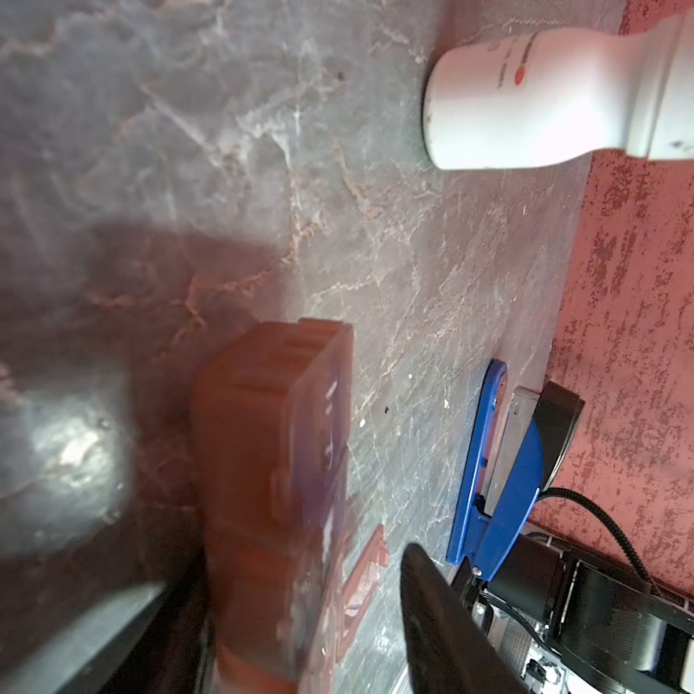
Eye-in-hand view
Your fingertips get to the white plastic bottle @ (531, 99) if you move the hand 2.5in right, 3.8in up and 2.5in forward.
